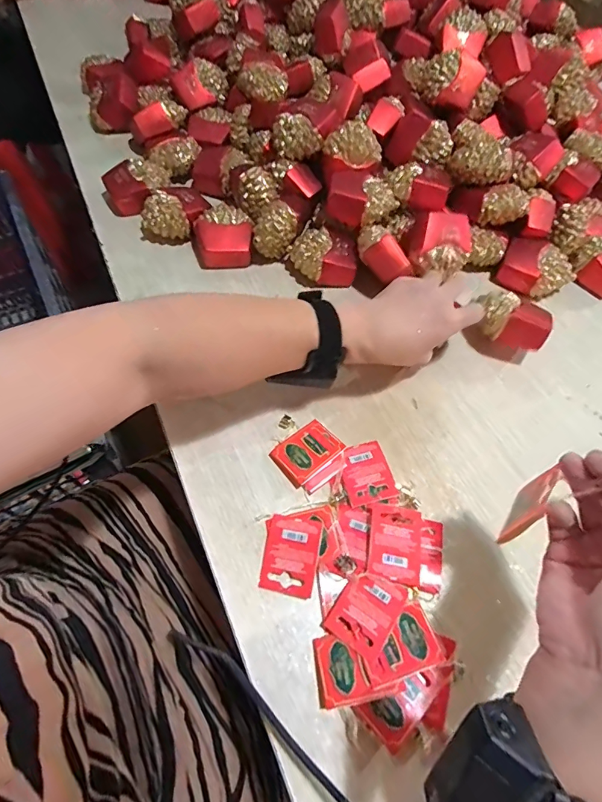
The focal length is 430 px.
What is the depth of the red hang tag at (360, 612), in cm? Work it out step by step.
Endpoints: (392, 583), (350, 647)
Real size ≈ 6.2 cm
Size in pixels = √((392 - 350)² + (647 - 583)²) = 77 px
Distance = focal length · real size / size in pixels = 430 · 6.2 / 77 = 34.6 cm
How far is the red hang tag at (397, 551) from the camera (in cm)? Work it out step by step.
Endpoints: (397, 506), (392, 582)
Real size ≈ 6.5 cm
Size in pixels = √((397 - 392)² + (582 - 506)²) = 76 px
Distance = focal length · real size / size in pixels = 430 · 6.5 / 76 = 36.8 cm
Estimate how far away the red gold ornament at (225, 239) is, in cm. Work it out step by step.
Endpoints: (222, 202), (222, 269)
Real size ≈ 8.5 cm
Size in pixels = 269 - 202 = 67 px
Distance = focal length · real size / size in pixels = 430 · 8.5 / 67 = 54.6 cm
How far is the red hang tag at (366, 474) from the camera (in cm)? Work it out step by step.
Endpoints: (369, 441), (369, 504)
Real size ≈ 6.0 cm
Size in pixels = 504 - 441 = 63 px
Distance = focal length · real size / size in pixels = 430 · 6.0 / 63 = 41.0 cm
